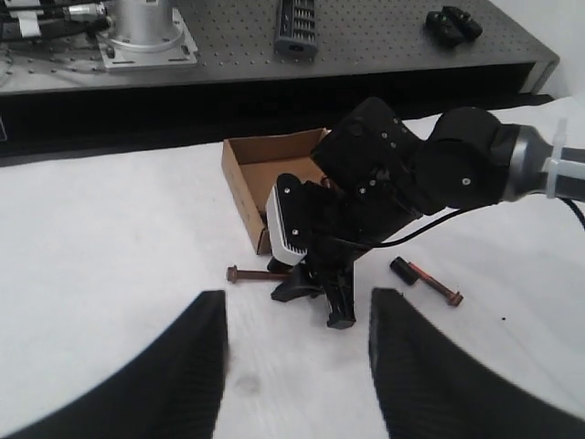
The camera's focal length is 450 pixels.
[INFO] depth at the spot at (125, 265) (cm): 49
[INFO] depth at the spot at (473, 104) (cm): 87
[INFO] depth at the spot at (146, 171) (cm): 58
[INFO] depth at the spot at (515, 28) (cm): 97
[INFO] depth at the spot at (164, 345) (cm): 9
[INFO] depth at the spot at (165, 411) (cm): 7
